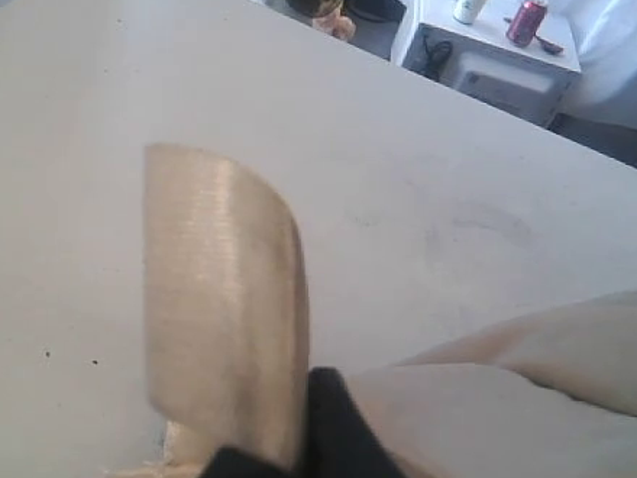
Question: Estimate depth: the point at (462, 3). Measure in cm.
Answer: ~245.4 cm

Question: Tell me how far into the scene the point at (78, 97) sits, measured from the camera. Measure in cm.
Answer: ~51.6 cm

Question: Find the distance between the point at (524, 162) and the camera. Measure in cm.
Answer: ~60.0 cm

